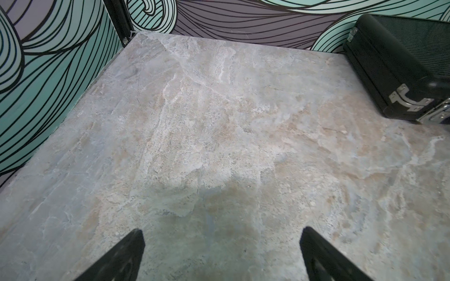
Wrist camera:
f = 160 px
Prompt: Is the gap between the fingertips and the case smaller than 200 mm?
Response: No

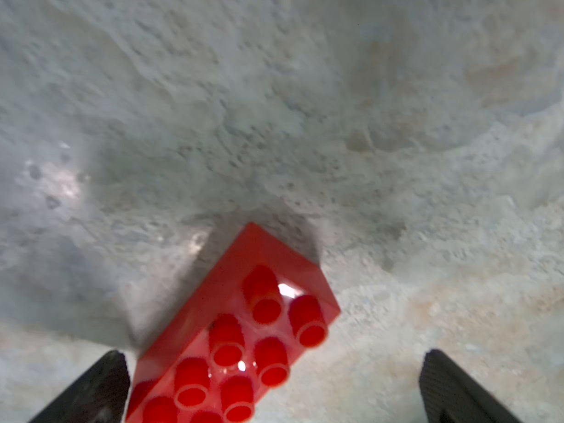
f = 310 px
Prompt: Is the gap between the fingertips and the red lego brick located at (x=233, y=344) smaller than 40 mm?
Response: Yes

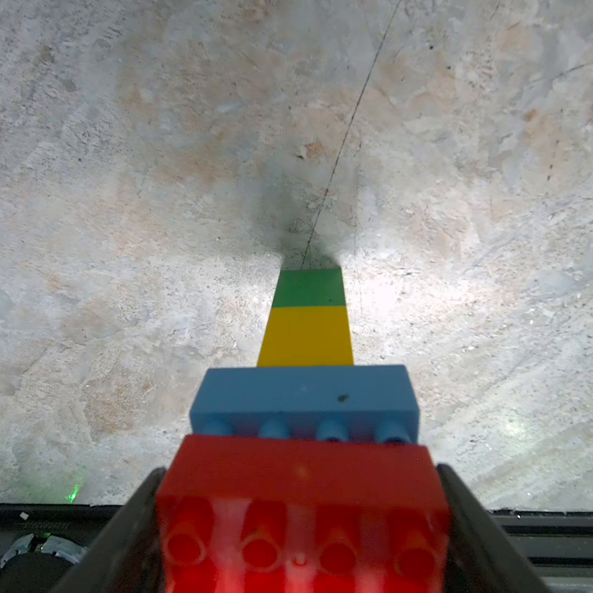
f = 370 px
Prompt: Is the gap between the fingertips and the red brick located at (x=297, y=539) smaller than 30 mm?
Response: Yes

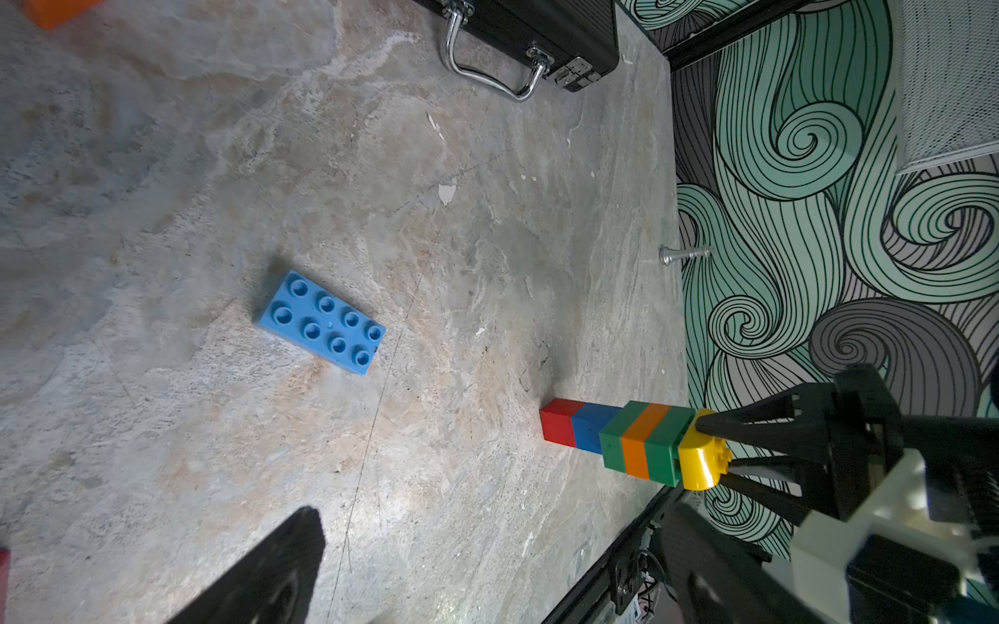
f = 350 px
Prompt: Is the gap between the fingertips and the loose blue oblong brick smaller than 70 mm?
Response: No

